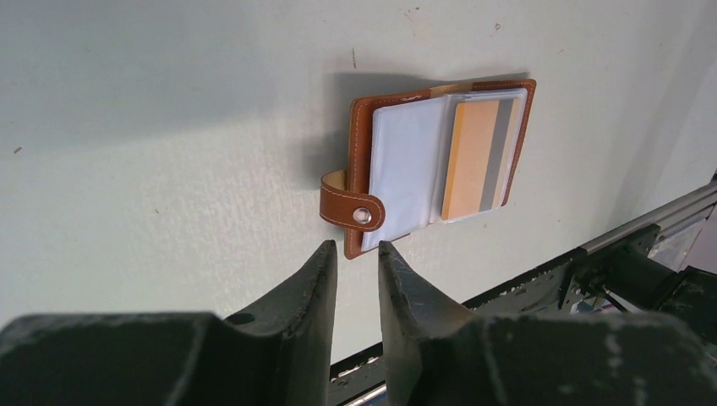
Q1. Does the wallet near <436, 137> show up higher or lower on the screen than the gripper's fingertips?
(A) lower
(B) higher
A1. (B)

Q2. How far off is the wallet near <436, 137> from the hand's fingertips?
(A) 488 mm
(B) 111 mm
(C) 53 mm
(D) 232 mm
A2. (B)

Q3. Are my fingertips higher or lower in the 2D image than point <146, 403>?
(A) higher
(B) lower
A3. (A)

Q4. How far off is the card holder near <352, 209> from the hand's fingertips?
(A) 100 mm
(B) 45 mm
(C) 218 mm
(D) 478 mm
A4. (B)

